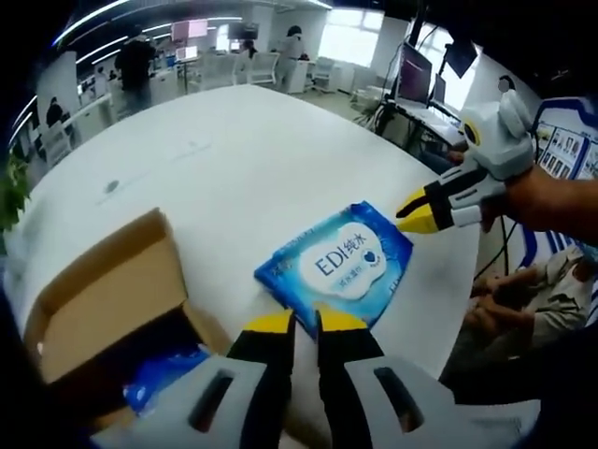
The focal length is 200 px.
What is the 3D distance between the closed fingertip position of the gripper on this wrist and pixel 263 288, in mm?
93

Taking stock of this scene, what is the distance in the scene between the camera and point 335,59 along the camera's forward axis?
131.44 inches

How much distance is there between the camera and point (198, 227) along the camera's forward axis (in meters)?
0.238

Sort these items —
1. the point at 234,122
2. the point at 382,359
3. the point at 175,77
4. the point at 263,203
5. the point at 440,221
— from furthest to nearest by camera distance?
1. the point at 175,77
2. the point at 234,122
3. the point at 263,203
4. the point at 440,221
5. the point at 382,359

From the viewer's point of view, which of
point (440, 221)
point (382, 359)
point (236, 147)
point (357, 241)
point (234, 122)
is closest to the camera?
point (382, 359)

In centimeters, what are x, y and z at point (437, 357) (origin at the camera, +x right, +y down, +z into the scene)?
(16.7, 17.1, 16.3)

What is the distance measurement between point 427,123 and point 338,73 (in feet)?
14.417

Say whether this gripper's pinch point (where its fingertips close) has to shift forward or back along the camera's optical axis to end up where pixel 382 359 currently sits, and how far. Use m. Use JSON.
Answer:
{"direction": "back", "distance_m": 0.059}

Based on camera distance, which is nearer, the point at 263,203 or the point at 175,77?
the point at 263,203

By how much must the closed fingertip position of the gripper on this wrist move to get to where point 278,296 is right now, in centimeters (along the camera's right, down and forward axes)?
(-2.2, 1.6, 4.4)

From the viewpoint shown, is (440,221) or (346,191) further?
(346,191)

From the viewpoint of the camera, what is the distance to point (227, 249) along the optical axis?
0.226 m

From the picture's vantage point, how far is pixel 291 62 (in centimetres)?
268.4

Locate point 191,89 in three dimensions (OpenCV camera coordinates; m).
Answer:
(-1.417, -1.639, 1.700)

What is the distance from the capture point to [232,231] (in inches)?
9.61

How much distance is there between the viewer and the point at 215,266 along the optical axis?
0.209 metres

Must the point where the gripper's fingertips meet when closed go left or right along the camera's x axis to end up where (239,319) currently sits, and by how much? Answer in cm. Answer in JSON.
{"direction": "left", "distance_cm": 6.5}

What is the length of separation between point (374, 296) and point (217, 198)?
0.250m

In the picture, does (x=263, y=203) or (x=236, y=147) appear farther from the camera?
(x=236, y=147)

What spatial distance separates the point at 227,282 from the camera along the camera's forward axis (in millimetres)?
200

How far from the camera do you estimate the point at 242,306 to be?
0.186 metres

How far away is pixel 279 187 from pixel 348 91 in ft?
15.424

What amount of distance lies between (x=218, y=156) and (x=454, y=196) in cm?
39.0

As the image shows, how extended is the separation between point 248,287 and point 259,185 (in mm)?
169

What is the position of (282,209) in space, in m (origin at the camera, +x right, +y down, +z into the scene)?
(-0.034, -0.020, 0.283)

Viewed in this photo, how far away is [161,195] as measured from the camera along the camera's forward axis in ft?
0.856

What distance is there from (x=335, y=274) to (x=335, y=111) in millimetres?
3278
